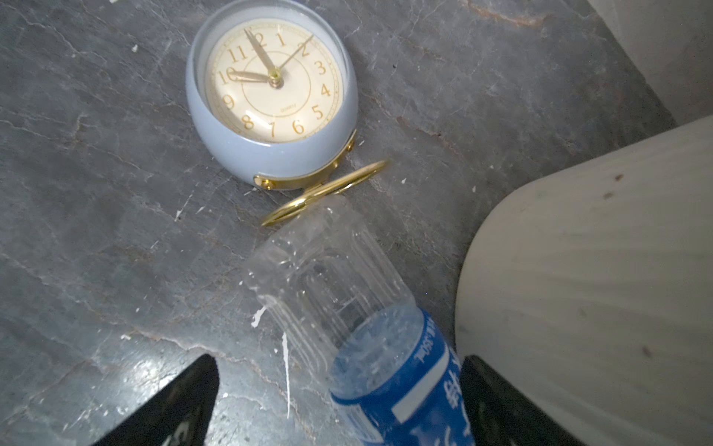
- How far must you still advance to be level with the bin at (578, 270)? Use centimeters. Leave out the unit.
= 2.2
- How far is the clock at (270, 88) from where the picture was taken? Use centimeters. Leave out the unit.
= 12.2
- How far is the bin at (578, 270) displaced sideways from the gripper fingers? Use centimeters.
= 10.1 right
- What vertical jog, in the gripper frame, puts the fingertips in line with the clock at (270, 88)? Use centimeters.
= 8.8 up
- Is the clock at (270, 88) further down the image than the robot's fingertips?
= no
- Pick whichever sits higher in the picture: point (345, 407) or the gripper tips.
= the gripper tips
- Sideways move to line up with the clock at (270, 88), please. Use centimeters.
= 3.2 left
